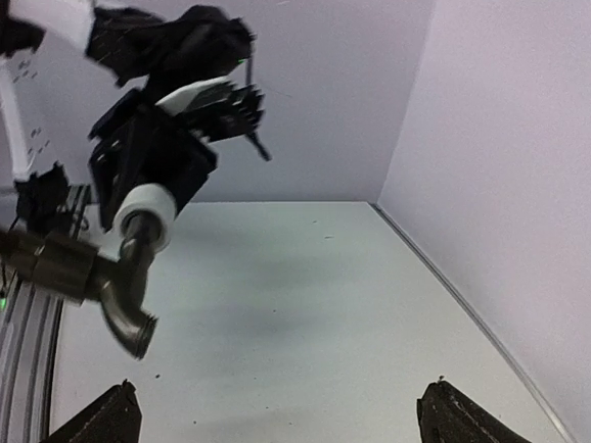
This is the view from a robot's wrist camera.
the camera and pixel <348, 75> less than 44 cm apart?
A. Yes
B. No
B
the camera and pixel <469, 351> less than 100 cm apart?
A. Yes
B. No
A
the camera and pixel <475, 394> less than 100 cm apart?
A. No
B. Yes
B
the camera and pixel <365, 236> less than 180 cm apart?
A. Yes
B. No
A
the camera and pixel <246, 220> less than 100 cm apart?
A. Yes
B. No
A
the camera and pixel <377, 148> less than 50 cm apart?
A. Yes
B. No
B
